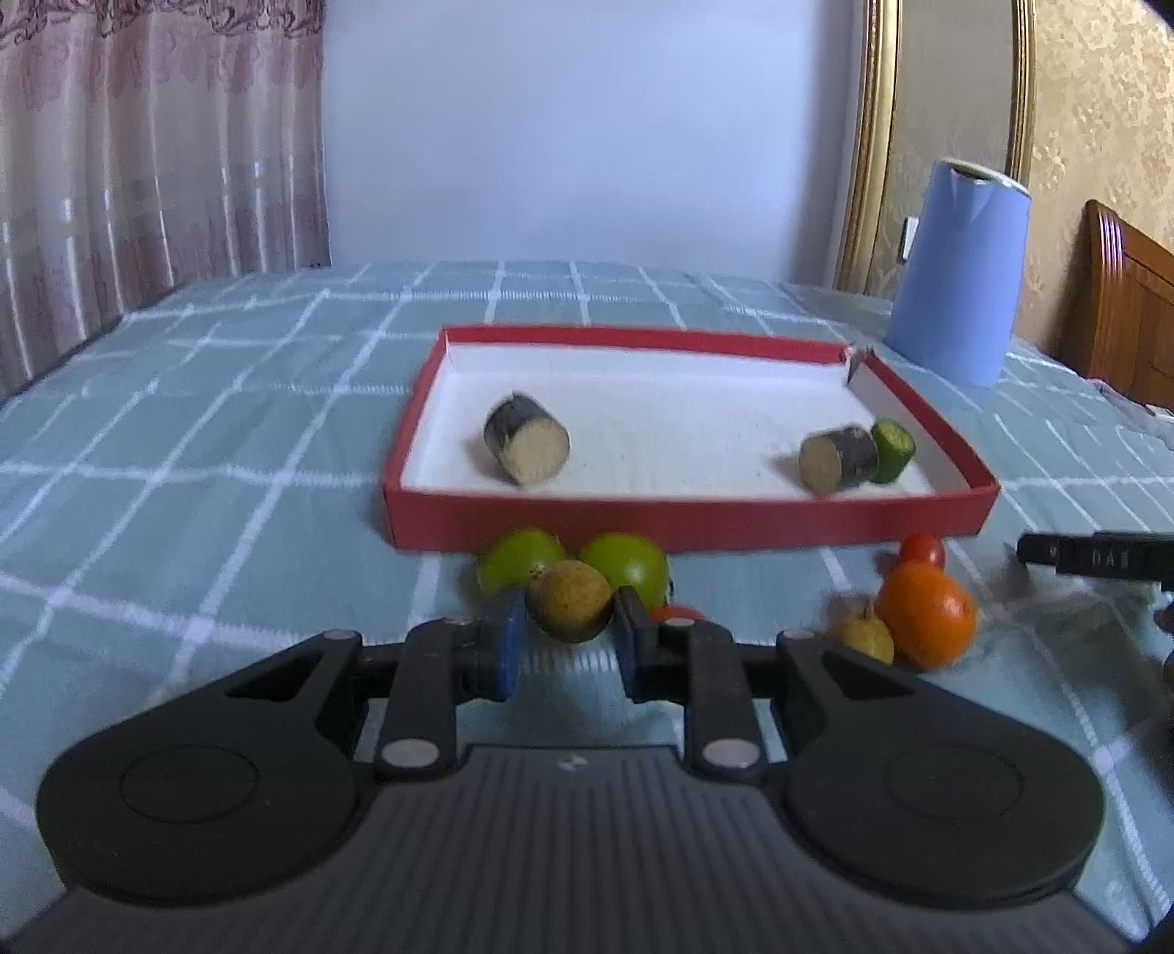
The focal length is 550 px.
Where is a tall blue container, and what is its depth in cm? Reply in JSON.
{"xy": [955, 303], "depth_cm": 43.4}
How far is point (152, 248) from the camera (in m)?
0.714
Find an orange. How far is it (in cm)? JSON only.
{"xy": [931, 617], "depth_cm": 16.0}
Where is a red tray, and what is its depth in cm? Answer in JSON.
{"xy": [687, 428], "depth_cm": 31.9}
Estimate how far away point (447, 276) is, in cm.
58.6
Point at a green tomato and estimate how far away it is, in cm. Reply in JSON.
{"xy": [633, 561], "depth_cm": 18.7}
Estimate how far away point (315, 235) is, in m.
1.185
